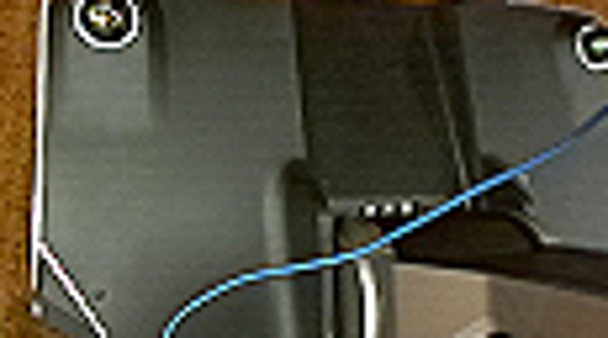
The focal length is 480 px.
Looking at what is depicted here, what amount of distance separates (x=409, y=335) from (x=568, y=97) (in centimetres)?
38.7

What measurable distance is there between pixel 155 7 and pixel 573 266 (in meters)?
0.378

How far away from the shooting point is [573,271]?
0.830 ft

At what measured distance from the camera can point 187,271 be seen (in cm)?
39.1

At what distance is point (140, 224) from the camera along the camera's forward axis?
39.1 cm

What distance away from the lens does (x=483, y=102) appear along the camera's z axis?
0.524 metres

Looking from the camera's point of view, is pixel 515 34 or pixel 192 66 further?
pixel 515 34

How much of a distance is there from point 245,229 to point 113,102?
0.515 ft

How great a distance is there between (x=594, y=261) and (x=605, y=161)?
0.348 m

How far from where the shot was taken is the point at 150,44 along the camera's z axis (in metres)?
0.419

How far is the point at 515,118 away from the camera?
0.535 m

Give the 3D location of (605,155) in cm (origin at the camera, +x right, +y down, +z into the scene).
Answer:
(34.5, -1.5, 56.8)

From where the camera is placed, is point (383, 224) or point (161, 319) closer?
point (161, 319)

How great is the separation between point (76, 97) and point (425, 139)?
344mm

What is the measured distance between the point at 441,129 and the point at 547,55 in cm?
16.4

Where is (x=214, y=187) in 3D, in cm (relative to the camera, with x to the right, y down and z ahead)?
(-7.8, 1.6, 41.1)

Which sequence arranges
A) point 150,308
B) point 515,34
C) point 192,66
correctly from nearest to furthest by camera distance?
1. point 150,308
2. point 192,66
3. point 515,34

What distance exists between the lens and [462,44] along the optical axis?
1.739 ft

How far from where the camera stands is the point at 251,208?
41.3cm

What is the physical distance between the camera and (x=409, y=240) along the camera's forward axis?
1.210 feet

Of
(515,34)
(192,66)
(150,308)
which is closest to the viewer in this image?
(150,308)

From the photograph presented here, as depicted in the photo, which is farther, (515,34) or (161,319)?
(515,34)

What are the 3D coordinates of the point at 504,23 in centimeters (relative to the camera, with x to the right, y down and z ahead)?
(22.7, -16.6, 55.5)
